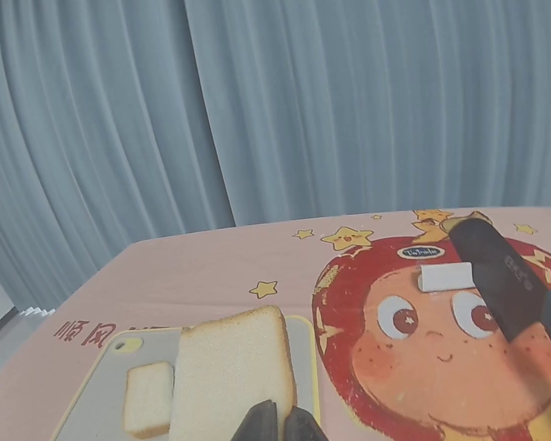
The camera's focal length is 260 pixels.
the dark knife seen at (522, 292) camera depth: 0.16 meters
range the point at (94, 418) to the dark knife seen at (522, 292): 0.40 meters
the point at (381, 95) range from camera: 0.81 meters
